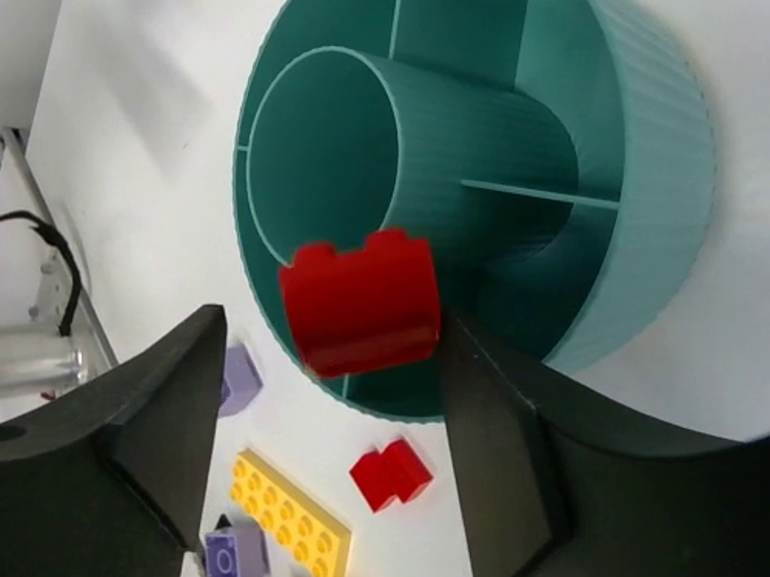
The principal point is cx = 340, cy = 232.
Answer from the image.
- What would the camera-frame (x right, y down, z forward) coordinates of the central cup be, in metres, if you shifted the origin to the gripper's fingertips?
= (0.011, -0.052, 0.060)
